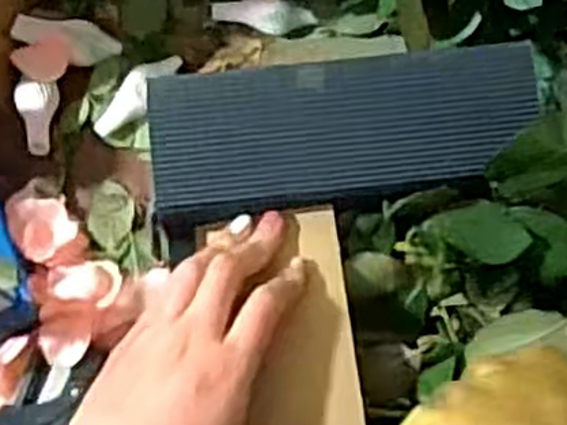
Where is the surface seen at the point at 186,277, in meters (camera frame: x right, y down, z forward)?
(-0.050, 0.033, 0.483)

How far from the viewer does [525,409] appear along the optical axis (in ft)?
1.18

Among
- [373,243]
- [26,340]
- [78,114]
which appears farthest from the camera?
[78,114]

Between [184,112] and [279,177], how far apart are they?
6.4 cm

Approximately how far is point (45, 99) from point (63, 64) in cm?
3.1

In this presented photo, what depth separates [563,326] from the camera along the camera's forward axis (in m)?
0.48

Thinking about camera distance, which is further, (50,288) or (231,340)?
(50,288)

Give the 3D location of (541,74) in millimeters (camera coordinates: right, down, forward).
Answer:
(191, -102, 659)

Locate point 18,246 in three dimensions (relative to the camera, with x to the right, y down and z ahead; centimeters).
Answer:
(-18.9, 2.3, 66.8)

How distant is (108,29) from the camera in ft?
2.39

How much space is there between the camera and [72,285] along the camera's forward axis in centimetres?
66.1

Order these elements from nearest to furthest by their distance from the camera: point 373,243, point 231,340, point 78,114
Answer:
point 231,340 → point 373,243 → point 78,114

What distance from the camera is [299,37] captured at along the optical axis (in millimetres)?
692

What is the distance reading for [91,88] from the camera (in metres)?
0.72

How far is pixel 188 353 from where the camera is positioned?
45.7cm

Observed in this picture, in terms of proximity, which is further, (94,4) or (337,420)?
(94,4)

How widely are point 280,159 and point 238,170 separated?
0.95 inches

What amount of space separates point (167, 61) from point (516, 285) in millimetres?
327

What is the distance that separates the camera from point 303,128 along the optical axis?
1.662 feet

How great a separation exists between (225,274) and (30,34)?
33.5 cm

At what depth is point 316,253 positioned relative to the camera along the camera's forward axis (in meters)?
0.51

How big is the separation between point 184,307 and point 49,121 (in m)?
0.29

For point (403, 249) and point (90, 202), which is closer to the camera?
point (403, 249)
